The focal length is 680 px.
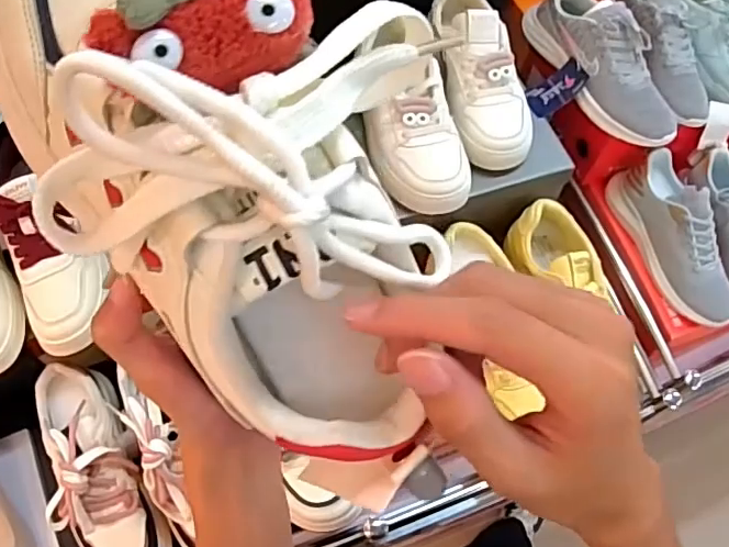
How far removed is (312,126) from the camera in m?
0.173

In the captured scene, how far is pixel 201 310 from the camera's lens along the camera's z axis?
201mm

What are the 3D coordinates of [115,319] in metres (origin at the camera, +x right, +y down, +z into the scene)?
(-0.096, 0.015, 0.250)

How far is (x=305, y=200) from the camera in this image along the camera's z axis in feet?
0.558

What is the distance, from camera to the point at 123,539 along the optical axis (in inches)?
22.97

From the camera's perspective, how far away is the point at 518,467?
0.677ft

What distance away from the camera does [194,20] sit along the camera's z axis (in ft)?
0.545

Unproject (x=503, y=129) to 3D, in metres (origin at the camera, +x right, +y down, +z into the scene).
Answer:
(0.145, -0.157, 0.702)

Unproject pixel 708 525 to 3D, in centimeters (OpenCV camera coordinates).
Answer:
(86.2, 60.5, 144.7)

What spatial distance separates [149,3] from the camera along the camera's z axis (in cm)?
15.9

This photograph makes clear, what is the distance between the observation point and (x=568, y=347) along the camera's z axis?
0.625 ft

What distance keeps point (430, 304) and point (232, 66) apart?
0.088 meters

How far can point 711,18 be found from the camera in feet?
2.588
